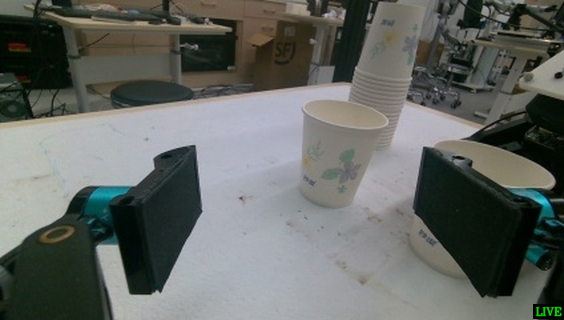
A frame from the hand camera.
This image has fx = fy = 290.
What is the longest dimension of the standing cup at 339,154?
Approximately 3.9 inches
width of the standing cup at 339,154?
Approximately 2.3 inches
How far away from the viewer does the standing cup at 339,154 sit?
Approximately 9.0 inches
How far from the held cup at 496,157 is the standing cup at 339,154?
Approximately 4.5 inches
